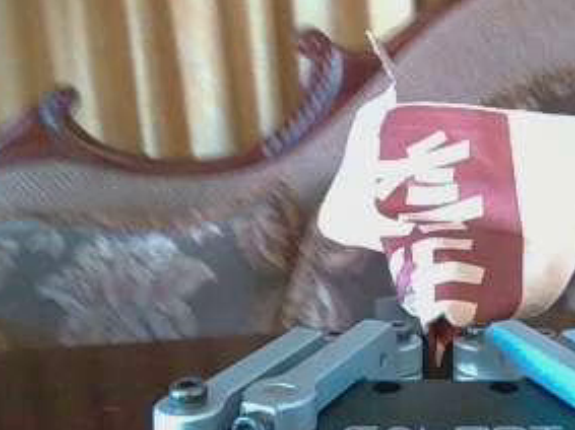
Q: Is the spot at (122, 31) more remote from the camera than the spot at (129, 228)? True or false?
A: True
Q: Range to the spot at (220, 122) (feet)? Roughly is fine.
A: 7
Q: Camera distance of the spot at (45, 63) (feet)? Roughly is fine.
A: 8
Q: Give the 3D distance separating the spot at (129, 228) and the spot at (122, 31). Use feet. Roughly is fine.
A: 3
Q: i need the depth for the spot at (200, 25)
Use feet. Roughly is fine.
A: 7
Q: depth of the spot at (143, 25)
Use feet. Roughly is fine.
A: 7
Q: How much distance separates the camera from the spot at (57, 5) (feet)? Roughly is fine.
A: 7
